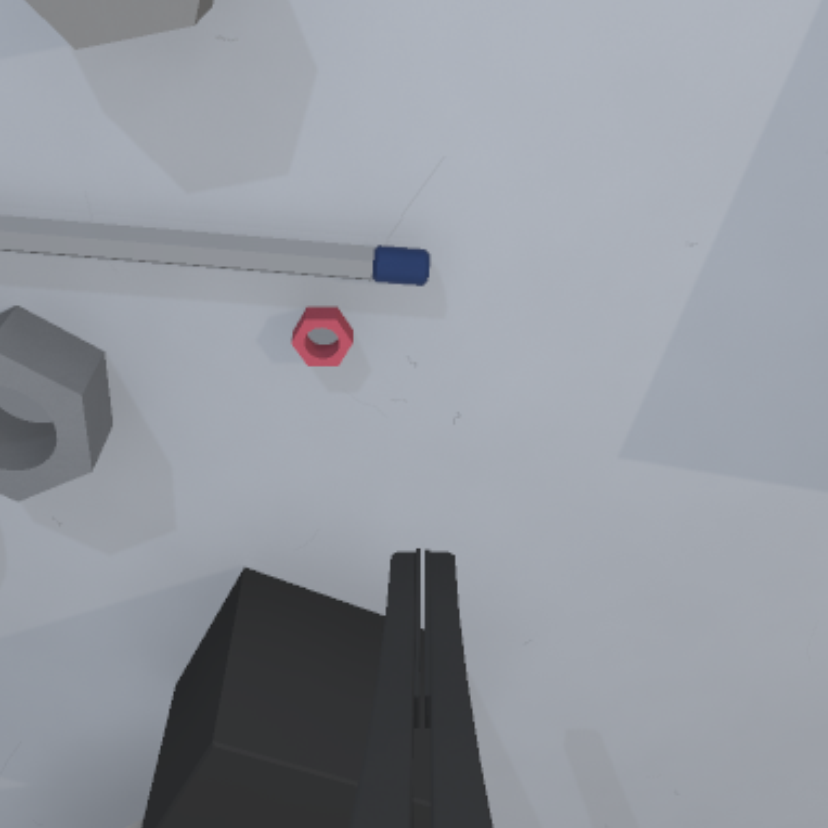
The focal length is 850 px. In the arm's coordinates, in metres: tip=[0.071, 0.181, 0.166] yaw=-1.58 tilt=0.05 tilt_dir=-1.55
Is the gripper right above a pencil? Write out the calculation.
Pencil: pixel (150, 246)
Where the gripper would land: (409, 330)
Gap right in the picture ≈ -0.056 m
Gap up in the picture ≈ 0.026 m
Picture right, in the arm's axes = (cos(yaw), sin(yaw)) = (cos(-1.58), sin(-1.58)) = (-0.009, -1.000)
Picture up, in the arm's axes = (-sin(yaw), cos(yaw)) = (1.000, -0.009)
Move = gap right × picture right + gap up × picture up = -0.056 × (-0.009, -1.000) + 0.026 × (1.000, -0.009) = (0.027, 0.056) m
Goal = tip + move = (0.071, 0.181) + (0.027, 0.056) = (0.098, 0.237) m
Distance to move = √(0.027² + 0.056²) = 0.062 m
Lined up (within 0.02 m)? 0.062 ≥ 0.02, so no
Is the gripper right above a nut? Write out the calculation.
Nut: pixel (321, 352)
Where the gripper would land: (409, 330)
Gap right in the picture ≈ -0.021 m
Gap up in the picture ≈ -0.003 m
Picture right, in the arm's axes = (cos(yaw), sin(yaw)) = (cos(-1.58), sin(-1.58)) = (-0.009, -1.000)
Picture up, in the arm's axes = (-sin(yaw), cos(yaw)) = (1.000, -0.009)
Move = gap right × picture right + gap up × picture up = -0.021 × (-0.009, -1.000) + (-0.003) × (1.000, -0.009) = (-0.003, 0.021) m
Goal = tip + move = (0.071, 0.181) + (-0.003, 0.021) = (0.068, 0.202) m
Distance to move = √((-0.003)² + 0.021²) = 0.021 m
Lined up (within 0.02 m)? 0.021 ≥ 0.02, so no
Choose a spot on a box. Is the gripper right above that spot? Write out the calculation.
Box: pixel (272, 744)
Where the gripper would land: (409, 330)
Gap right in the picture ≈ -0.036 m
Gap up in the picture ≈ -0.085 m
Picture right, in the arm's axes = (cos(yaw), sin(yaw)) = (cos(-1.58), sin(-1.58)) = (-0.009, -1.000)
Picture up, in the arm's axes = (-sin(yaw), cos(yaw)) = (1.000, -0.009)
Move = gap right × picture right + gap up × picture up = -0.036 × (-0.009, -1.000) + (-0.085) × (1.000, -0.009) = (-0.085, 0.037) m
Goal = tip + move = (0.071, 0.181) + (-0.085, 0.037) = (-0.014, 0.218) m
Distance to move = √((-0.085)² + 0.037²) = 0.093 m
Lined up (within 0.02 m)? 0.093 ≥ 0.02, so no
